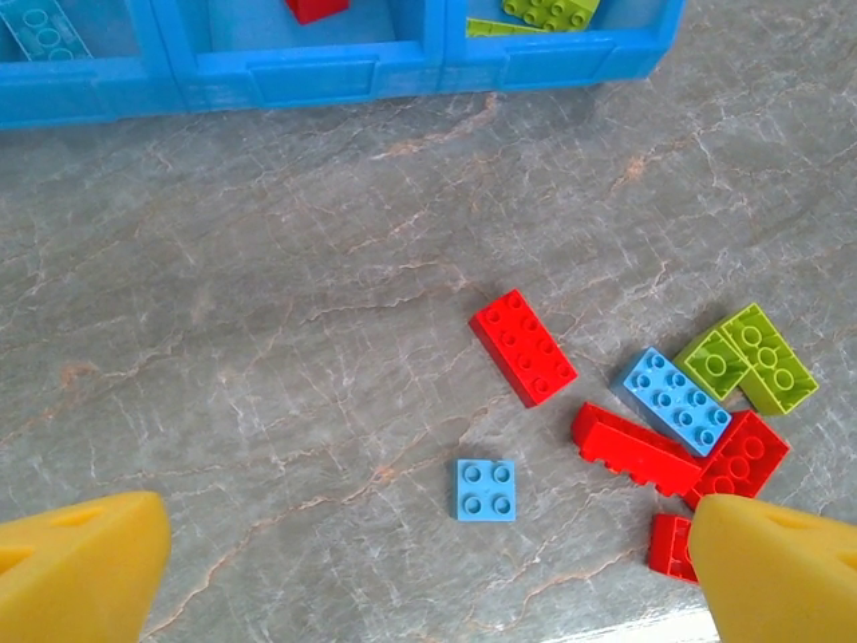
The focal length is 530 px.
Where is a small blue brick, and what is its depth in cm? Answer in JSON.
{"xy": [652, 387], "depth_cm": 31.0}
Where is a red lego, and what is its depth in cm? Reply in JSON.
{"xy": [506, 327], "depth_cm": 30.9}
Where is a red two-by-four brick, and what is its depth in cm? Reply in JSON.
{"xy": [747, 454], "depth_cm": 30.5}
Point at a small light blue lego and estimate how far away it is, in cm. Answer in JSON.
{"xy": [46, 36], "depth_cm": 31.7}
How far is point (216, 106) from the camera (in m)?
0.314
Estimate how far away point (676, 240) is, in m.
0.363
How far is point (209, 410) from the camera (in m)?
0.293
